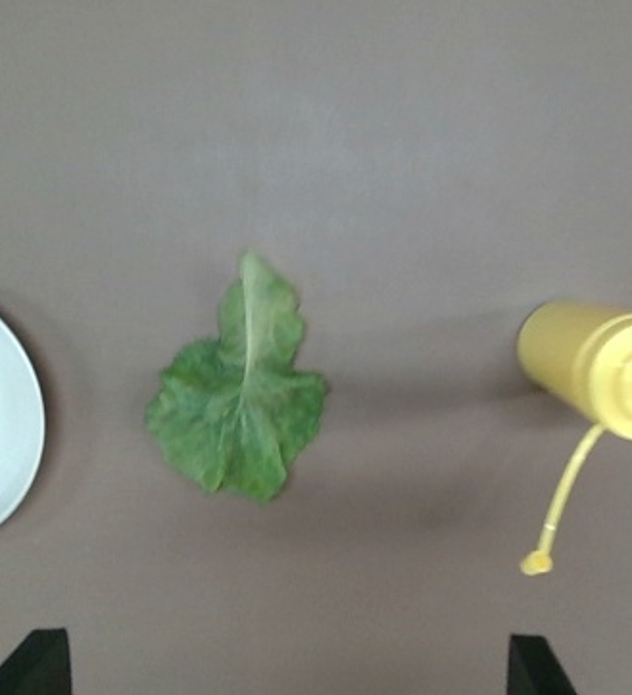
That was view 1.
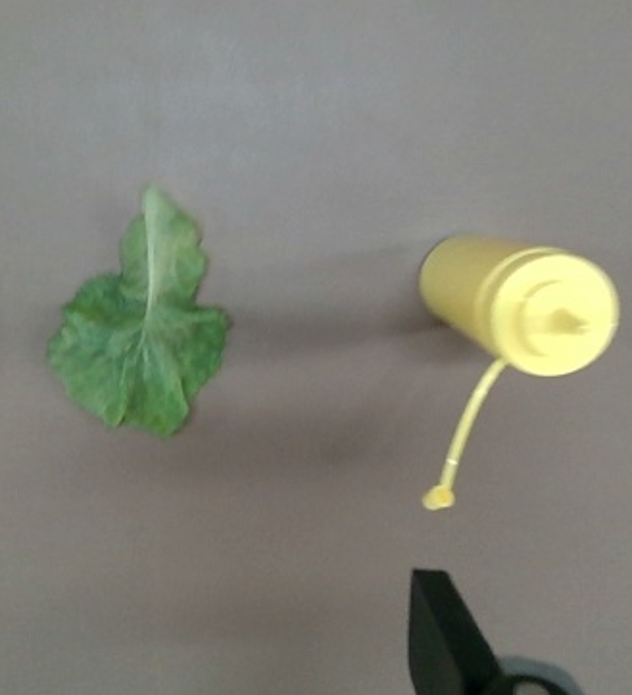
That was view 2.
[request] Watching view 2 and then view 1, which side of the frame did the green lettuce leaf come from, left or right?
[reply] Left.
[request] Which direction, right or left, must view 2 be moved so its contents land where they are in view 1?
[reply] Right.
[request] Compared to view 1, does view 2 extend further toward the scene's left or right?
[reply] Right.
